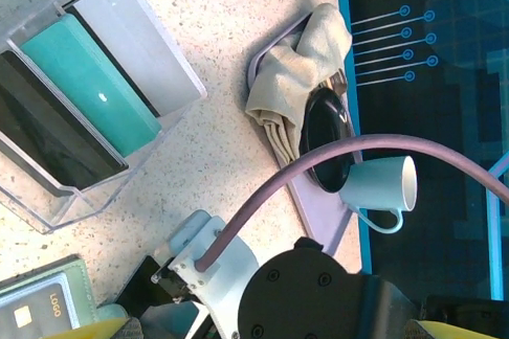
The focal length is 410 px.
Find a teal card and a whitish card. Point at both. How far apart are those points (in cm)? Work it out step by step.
Teal card: pixel (88, 86), depth ~ 23.4 cm
Whitish card: pixel (136, 40), depth ~ 24.8 cm
Offset across the image ~ 3.9 cm
Depth offset = 24.8 - 23.4 = 1.4 cm
Distance = sqrt(offset across the image**2 + depth offset**2) = sqrt(3.9**2 + 1.4**2) = 4.1 cm
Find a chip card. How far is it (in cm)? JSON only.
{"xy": [22, 320], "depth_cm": 24.2}
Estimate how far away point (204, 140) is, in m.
0.395
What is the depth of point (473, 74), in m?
0.655
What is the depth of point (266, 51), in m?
0.466
